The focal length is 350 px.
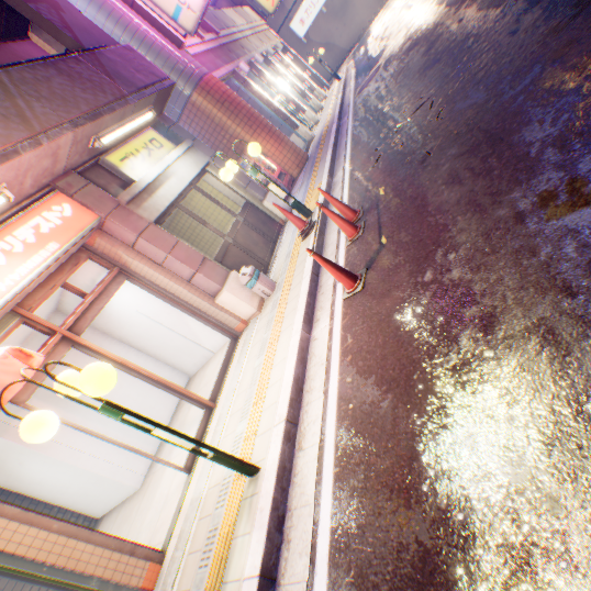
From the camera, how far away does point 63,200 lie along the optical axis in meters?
5.98

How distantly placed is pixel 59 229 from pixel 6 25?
5.56 meters

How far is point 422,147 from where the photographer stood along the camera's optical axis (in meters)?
5.43

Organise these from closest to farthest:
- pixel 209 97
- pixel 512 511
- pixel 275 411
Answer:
pixel 512 511 → pixel 275 411 → pixel 209 97

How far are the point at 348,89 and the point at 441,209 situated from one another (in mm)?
16084

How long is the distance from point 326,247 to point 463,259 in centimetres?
356

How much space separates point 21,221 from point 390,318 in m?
5.47

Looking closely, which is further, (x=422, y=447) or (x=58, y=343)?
(x=58, y=343)

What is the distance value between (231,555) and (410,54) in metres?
12.1

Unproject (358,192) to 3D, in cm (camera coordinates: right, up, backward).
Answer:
(125, 201, -686)

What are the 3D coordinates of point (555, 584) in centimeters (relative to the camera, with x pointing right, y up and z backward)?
(113, -126, -149)

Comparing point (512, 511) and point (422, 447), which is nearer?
point (512, 511)

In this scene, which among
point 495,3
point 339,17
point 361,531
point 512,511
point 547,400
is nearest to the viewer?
point 512,511

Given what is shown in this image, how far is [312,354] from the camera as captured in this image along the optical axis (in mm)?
4621

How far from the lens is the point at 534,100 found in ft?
11.8

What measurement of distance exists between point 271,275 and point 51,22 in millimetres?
6618

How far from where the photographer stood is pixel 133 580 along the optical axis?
406cm

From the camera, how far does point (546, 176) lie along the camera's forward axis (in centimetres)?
287

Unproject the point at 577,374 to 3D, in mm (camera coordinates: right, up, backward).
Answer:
(1538, -428, -1866)

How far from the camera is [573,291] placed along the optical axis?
2.13 meters

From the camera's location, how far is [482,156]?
3.85 meters

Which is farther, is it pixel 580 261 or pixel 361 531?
pixel 361 531

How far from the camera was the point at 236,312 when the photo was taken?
7217 millimetres
